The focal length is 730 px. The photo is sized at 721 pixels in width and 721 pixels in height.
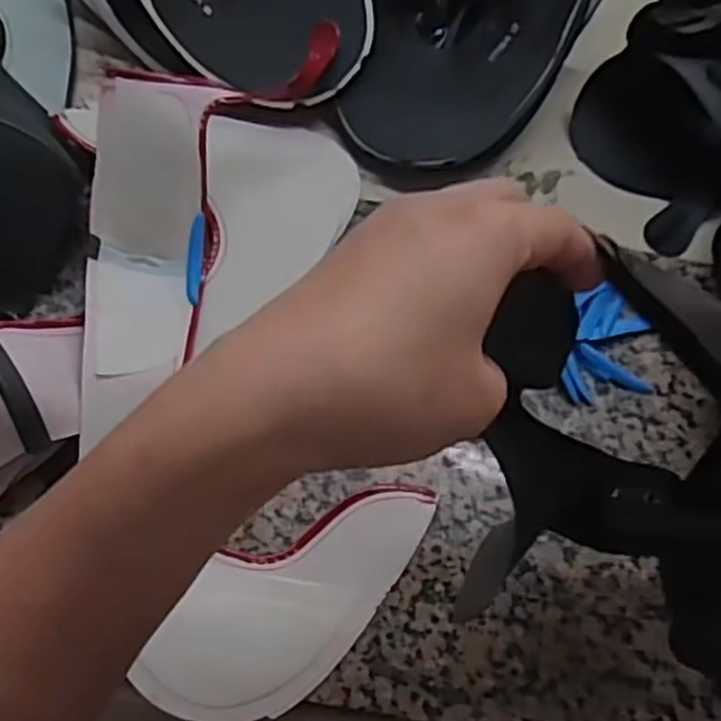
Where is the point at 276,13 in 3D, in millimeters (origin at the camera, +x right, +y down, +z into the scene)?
(-67, -239, 608)

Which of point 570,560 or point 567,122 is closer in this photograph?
point 570,560

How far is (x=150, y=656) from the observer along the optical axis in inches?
13.86

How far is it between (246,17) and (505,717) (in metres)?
0.51

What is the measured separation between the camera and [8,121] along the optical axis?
46.2cm

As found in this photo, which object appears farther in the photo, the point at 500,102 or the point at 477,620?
the point at 500,102

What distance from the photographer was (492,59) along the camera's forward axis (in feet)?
1.96

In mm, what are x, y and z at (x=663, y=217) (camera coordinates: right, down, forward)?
(215, -90, 593)

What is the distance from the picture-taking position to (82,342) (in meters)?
0.42

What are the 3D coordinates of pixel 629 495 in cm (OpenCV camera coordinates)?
(12.8, 7.0, 35.8)

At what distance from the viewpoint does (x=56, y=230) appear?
1.555 feet

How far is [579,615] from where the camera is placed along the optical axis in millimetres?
408

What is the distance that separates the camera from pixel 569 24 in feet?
1.92

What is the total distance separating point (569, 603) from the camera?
0.41m

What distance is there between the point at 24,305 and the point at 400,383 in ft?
1.12

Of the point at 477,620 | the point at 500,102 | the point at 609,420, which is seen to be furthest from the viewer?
the point at 500,102

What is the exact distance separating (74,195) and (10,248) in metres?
0.05

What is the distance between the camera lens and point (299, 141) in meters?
0.57

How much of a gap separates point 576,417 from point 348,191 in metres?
0.22

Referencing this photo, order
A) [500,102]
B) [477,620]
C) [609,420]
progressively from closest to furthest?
[477,620] → [609,420] → [500,102]

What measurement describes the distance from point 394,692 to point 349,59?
445mm

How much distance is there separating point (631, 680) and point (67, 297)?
40.9 centimetres
